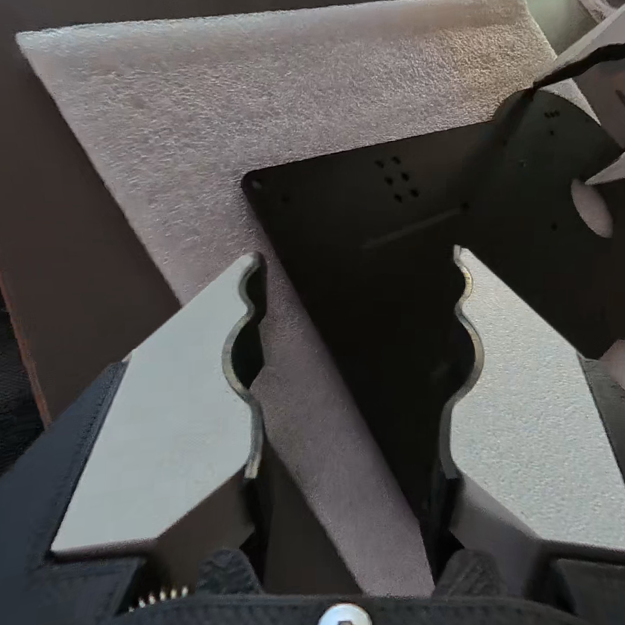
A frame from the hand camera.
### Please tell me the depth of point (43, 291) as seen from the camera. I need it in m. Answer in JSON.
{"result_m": 0.132}

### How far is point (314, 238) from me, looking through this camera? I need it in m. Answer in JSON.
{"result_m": 0.170}

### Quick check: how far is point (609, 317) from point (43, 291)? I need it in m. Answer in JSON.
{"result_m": 0.244}

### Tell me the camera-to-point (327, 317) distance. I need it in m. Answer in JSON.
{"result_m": 0.162}

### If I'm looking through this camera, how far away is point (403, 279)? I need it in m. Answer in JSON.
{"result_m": 0.182}

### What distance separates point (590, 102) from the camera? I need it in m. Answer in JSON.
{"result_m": 0.316}

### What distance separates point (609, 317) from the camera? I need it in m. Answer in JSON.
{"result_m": 0.234}

